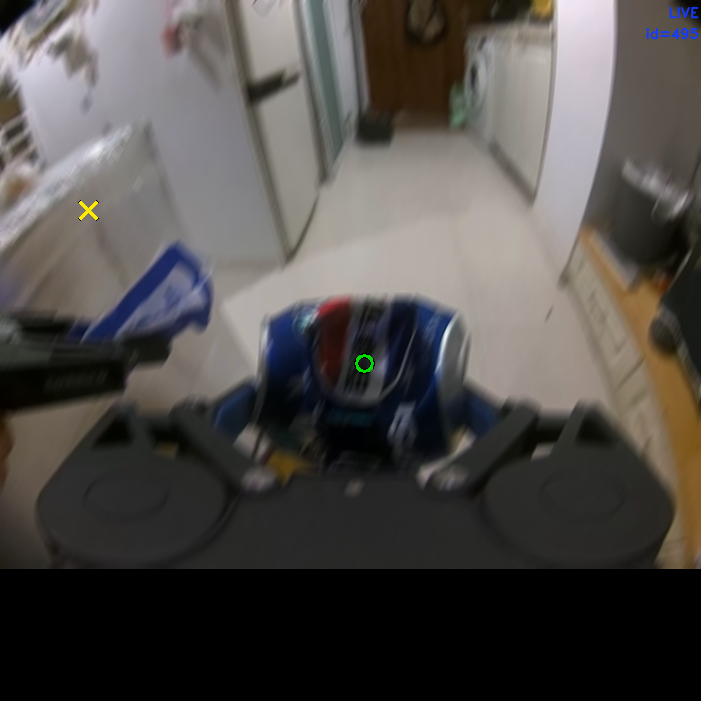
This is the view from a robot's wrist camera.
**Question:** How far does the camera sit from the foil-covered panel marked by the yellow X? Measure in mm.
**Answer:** The depth is 266 millimeters.

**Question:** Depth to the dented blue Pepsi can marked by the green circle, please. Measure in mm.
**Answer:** I'd say 112 millimeters.

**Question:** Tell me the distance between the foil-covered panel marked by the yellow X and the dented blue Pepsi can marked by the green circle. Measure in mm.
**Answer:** roughly 369 millimeters

